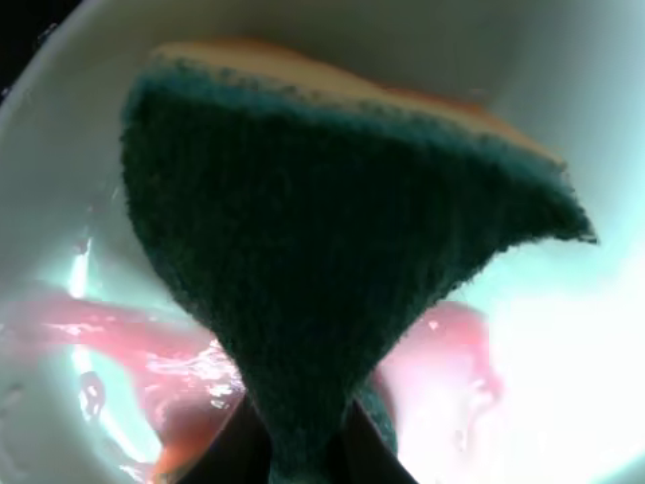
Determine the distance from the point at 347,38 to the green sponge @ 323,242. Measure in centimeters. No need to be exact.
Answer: 4
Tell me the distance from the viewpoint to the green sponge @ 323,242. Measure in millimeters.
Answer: 68
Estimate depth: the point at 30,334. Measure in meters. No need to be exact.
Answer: 0.09
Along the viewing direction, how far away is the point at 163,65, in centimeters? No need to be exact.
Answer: 7
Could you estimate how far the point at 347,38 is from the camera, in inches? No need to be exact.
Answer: 3
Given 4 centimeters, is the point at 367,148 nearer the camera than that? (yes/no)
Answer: no
